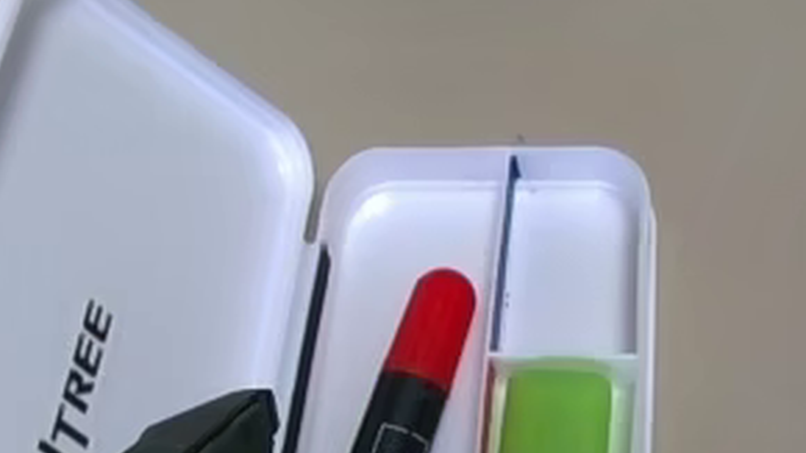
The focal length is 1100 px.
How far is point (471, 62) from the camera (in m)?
0.324
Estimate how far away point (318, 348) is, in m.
0.277
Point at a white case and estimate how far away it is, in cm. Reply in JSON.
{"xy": [112, 176], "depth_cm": 24.5}
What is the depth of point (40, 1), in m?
0.237
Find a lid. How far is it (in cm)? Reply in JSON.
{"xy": [557, 407], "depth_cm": 25.9}
